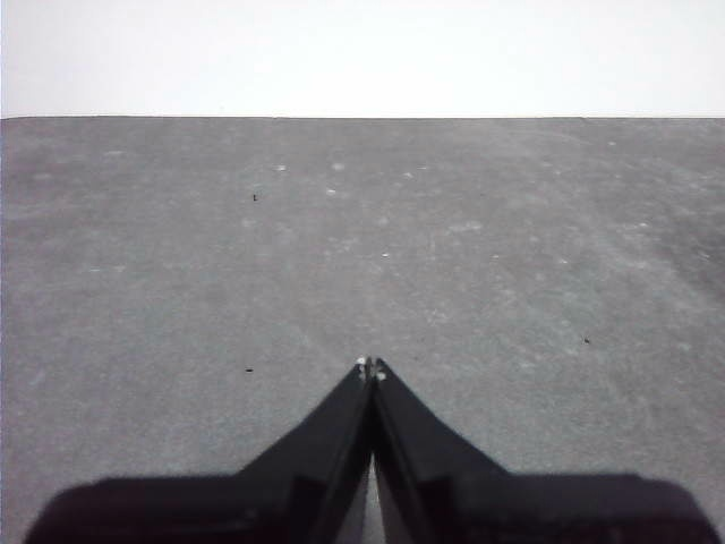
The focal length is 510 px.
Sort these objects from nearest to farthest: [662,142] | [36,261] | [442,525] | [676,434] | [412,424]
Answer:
[442,525] < [412,424] < [676,434] < [36,261] < [662,142]

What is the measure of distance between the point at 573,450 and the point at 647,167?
1.683 ft

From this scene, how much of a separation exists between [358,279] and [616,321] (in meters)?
0.190

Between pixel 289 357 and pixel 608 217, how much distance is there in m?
0.374

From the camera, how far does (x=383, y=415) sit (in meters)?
0.104

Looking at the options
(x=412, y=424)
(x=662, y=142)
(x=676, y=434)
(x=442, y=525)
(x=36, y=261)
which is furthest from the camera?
(x=662, y=142)

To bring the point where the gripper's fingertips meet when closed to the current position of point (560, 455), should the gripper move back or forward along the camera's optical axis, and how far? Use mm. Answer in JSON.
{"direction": "forward", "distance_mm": 135}

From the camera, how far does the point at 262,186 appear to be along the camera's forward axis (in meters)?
0.538

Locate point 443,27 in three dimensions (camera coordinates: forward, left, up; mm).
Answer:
(729, -103, 346)

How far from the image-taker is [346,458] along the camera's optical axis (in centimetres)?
9.1

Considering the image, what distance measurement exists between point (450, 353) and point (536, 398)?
58 mm

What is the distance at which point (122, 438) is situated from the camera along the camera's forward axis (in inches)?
10.32

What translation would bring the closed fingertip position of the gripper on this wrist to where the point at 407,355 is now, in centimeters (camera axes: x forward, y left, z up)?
(19.4, -2.3, -2.6)

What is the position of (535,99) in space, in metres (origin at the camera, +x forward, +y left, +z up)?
(0.813, -0.259, 0.273)

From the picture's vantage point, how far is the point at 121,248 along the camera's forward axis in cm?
41.7

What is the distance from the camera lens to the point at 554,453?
268mm

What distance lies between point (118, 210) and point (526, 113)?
2.049 ft

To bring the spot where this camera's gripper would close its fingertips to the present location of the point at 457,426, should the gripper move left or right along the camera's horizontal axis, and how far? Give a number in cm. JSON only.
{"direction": "right", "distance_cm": 4.7}

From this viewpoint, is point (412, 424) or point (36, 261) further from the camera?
point (36, 261)

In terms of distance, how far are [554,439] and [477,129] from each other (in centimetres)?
57.4

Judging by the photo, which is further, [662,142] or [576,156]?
[662,142]

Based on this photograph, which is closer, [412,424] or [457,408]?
[412,424]

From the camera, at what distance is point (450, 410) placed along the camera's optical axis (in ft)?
0.948

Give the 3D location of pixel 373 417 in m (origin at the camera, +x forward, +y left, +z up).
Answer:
(0.115, -0.001, -0.033)

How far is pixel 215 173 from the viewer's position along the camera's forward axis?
1.830ft

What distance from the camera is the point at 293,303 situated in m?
0.367

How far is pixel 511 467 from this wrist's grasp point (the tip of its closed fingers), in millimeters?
161
